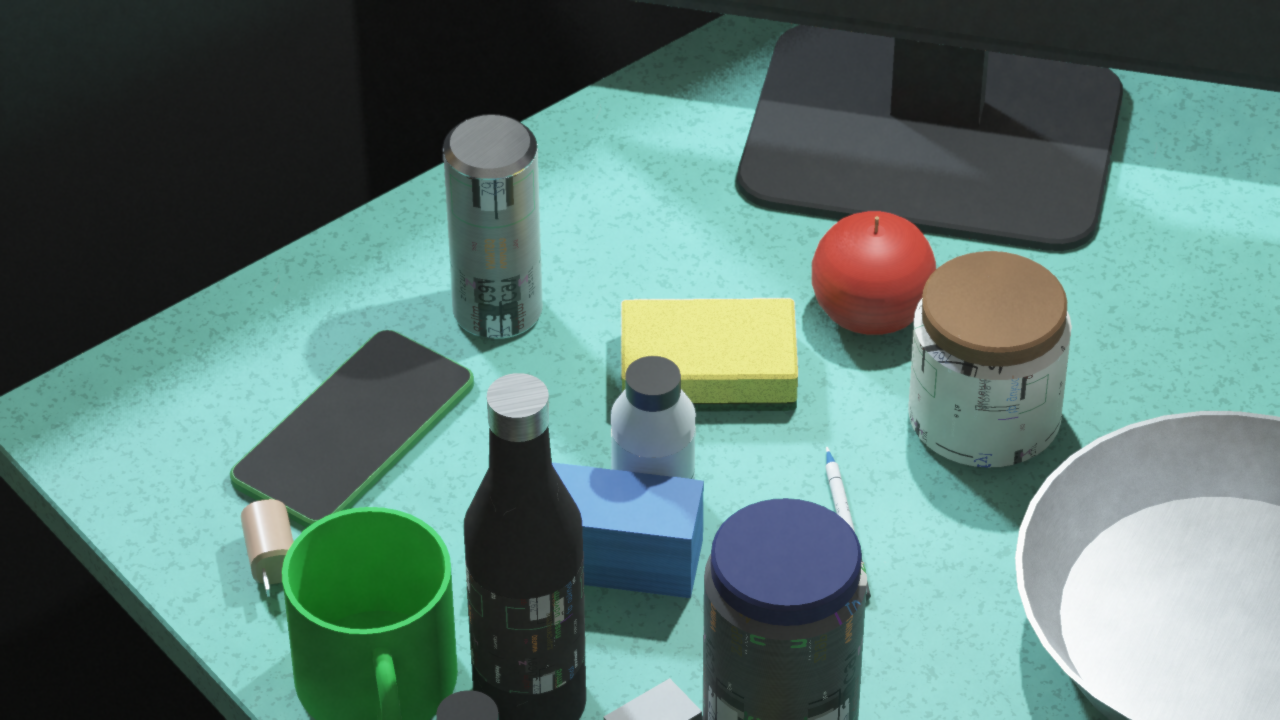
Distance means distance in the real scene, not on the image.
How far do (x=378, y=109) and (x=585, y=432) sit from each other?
38.8cm

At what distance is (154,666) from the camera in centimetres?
253.2

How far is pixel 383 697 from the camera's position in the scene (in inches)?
71.91

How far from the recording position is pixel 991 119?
2.219 m

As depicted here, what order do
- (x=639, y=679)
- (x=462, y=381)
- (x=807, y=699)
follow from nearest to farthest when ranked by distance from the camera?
(x=807, y=699) → (x=639, y=679) → (x=462, y=381)

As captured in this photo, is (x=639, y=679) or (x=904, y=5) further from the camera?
(x=904, y=5)

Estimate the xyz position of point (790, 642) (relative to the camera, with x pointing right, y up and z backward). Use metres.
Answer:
(0.074, -0.138, -1.765)

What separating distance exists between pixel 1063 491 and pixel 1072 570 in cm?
4.4

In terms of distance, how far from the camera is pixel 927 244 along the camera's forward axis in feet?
6.818

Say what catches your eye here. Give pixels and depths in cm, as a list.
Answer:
- jar (783, 615): 175.6 cm
- can (493, 226): 203.2 cm

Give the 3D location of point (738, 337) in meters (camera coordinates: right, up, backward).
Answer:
(0.056, 0.013, -2.060)

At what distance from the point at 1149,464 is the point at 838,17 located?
35.4 centimetres

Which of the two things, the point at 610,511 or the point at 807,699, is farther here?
the point at 610,511

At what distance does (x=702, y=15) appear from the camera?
8.245 feet

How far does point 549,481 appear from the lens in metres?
1.780

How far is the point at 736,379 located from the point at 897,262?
0.378 ft

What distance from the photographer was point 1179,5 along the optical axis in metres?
2.100

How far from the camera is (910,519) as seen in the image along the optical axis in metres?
2.000
